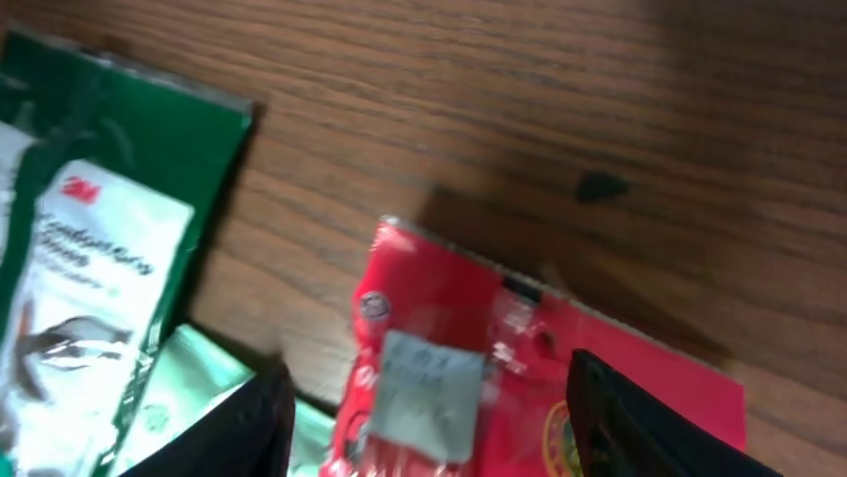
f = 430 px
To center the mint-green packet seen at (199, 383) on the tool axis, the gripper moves 8 centimeters to the left and 4 centimeters down.
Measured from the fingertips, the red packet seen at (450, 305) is 3 centimeters away.
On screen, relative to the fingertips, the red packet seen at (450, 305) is higher.
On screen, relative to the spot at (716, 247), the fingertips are lower.
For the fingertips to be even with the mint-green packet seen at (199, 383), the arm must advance 5 centimeters.
